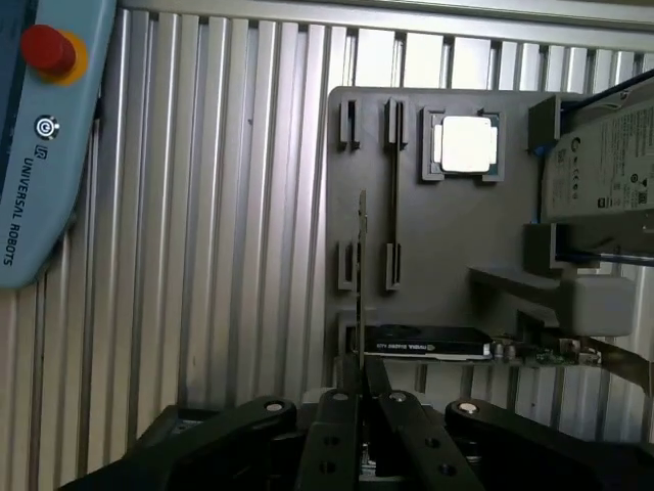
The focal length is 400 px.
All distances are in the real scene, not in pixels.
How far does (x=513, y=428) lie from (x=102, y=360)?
1.080ft

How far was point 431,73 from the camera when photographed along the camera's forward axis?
1.072 ft

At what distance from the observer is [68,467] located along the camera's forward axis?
329 millimetres

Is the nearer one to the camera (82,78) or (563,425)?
(82,78)

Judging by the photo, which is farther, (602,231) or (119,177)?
(119,177)

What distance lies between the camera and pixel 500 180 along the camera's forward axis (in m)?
0.313

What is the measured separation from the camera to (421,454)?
7.8 cm

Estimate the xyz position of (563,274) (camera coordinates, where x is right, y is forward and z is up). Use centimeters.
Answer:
(18.0, 30.2, -1.8)

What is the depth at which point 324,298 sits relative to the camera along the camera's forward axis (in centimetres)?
33.0

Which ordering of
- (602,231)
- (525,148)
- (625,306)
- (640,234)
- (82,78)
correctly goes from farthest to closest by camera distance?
1. (525,148)
2. (82,78)
3. (602,231)
4. (640,234)
5. (625,306)

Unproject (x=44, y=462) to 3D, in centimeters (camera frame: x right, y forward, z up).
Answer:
(-23.2, 32.8, -17.5)

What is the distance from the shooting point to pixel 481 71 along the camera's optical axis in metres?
0.328

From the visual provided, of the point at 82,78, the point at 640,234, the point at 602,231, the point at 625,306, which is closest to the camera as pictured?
the point at 625,306

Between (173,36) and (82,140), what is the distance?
113 mm

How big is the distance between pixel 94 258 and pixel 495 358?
311mm

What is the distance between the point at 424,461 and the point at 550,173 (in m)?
0.294

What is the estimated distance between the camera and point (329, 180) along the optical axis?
0.324 meters

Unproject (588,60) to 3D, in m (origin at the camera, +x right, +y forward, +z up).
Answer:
(0.222, 0.336, 0.160)

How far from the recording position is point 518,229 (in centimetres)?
32.5

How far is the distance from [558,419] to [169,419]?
1.058 ft

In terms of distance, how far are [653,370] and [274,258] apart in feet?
0.828

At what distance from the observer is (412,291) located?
0.325 meters

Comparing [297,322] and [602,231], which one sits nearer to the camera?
[602,231]
